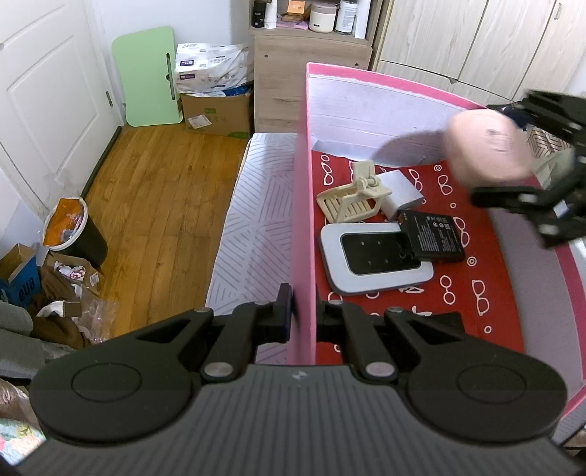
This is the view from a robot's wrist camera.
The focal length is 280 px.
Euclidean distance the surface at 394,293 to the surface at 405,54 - 995 mm
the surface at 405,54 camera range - 796 mm
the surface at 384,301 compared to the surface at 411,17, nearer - the surface at 384,301
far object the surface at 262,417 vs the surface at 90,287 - the surface at 90,287
